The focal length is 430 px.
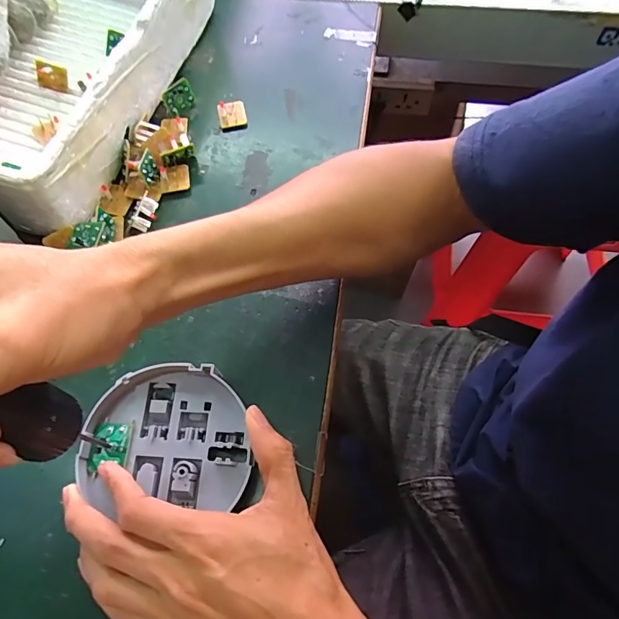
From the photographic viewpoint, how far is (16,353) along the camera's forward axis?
12.5 cm

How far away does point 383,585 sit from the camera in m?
0.42

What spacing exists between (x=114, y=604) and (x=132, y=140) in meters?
0.34

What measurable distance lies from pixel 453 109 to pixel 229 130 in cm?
57.0

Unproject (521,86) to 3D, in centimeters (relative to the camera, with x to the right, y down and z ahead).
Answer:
(35.9, -37.8, 76.7)

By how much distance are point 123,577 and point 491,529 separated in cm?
33.3

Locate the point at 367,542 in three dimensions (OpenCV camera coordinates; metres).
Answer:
(0.068, 0.275, 0.505)

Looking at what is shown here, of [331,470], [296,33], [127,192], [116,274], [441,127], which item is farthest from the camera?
[441,127]

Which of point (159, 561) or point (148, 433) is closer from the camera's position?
point (159, 561)

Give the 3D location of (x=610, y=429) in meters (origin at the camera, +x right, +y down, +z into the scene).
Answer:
(0.182, 0.073, 0.270)

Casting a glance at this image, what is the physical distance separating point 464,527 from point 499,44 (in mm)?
516

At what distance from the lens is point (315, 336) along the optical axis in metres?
0.31

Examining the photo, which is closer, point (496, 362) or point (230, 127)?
point (230, 127)

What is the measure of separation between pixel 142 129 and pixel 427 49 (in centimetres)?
33.9

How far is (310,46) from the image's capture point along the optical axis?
45.6 cm

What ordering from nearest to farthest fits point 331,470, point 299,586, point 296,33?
point 299,586
point 296,33
point 331,470

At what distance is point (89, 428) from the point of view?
0.27 m

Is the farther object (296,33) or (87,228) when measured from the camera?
(296,33)

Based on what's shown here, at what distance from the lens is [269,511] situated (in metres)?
0.23

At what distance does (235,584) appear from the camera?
0.663ft

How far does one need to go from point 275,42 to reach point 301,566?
47.3 centimetres

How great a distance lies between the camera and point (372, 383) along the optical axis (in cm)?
52.7

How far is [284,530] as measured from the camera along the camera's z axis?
0.22 meters
